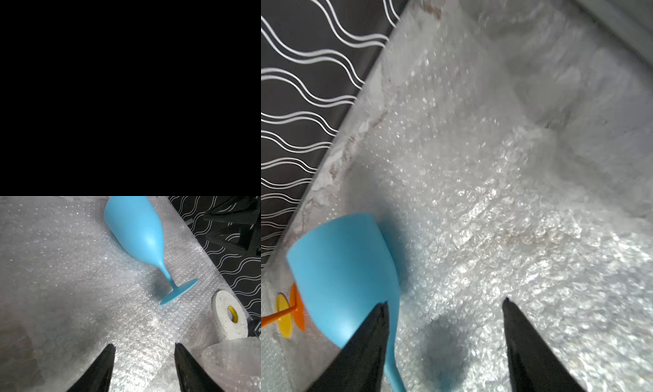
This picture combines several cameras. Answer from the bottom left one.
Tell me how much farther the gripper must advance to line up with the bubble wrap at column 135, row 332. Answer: 61 millimetres or so.
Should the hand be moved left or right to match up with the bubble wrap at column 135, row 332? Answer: Left, that's it.
